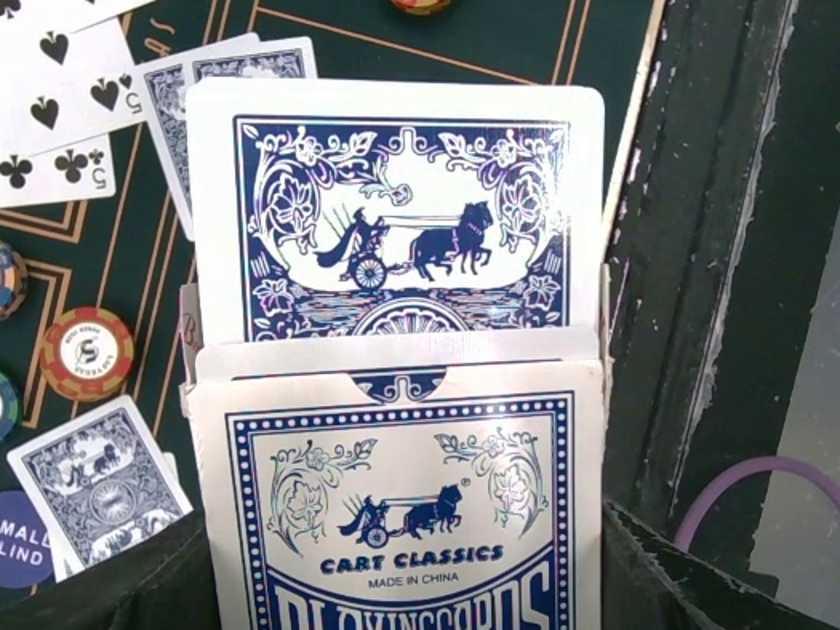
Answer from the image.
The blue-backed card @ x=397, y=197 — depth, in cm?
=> 10.5 centimetres.
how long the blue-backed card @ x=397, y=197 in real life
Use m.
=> 0.062 metres.
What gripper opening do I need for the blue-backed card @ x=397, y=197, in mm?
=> 37 millimetres.
